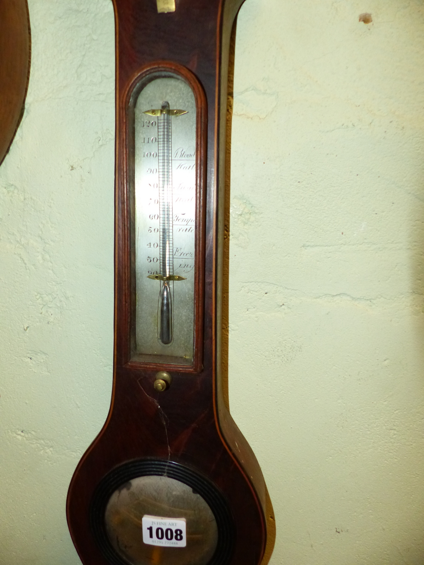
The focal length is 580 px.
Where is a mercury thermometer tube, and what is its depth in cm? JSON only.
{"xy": [164, 220], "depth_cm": 47.5}
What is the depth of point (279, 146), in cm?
50.9
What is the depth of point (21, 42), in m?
0.515
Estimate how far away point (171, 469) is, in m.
0.485
